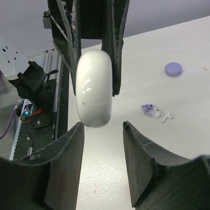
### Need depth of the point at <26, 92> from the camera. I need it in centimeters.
Close to 46.0 centimeters.

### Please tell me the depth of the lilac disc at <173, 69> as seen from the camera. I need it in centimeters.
Maybe 51.0 centimeters.

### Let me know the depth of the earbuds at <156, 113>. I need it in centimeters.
The earbuds at <156, 113> sits about 44.4 centimeters away.

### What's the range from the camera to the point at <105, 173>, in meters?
I'd estimate 0.390 meters.

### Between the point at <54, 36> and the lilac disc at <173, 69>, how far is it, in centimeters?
~43.5 centimeters

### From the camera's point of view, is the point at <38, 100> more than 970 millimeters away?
No.

